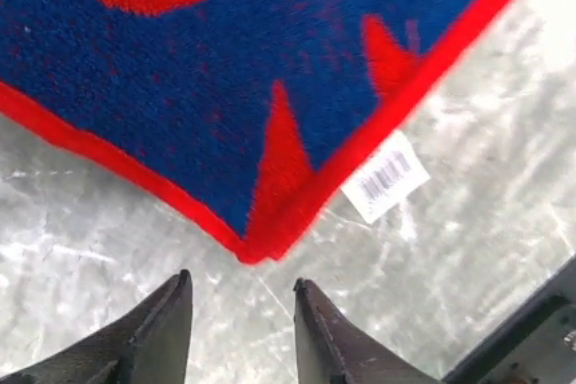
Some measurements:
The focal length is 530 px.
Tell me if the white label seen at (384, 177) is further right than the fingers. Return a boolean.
true

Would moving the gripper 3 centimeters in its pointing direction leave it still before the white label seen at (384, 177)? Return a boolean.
true

